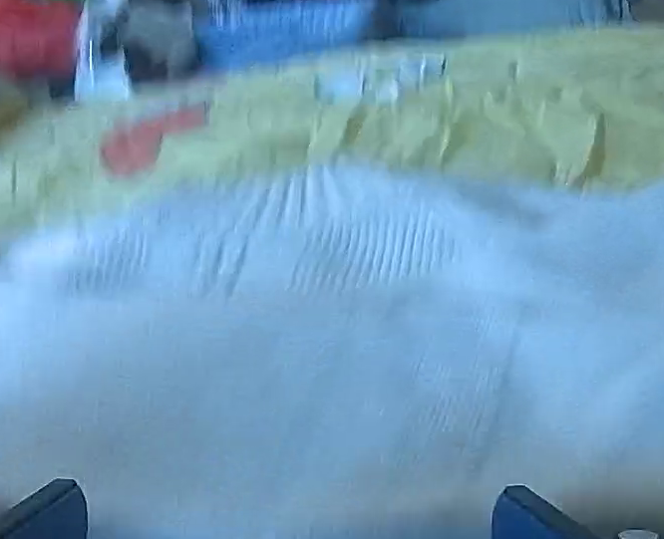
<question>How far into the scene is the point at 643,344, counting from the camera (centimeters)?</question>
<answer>~19.5 centimeters</answer>
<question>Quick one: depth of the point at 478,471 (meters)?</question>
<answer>~0.189 meters</answer>
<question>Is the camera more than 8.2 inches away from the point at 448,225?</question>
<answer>yep</answer>
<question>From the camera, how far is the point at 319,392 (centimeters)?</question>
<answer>~24.0 centimeters</answer>
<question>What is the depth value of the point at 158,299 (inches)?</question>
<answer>~12.8 inches</answer>
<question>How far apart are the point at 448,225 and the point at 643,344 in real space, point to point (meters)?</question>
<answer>~0.136 meters</answer>
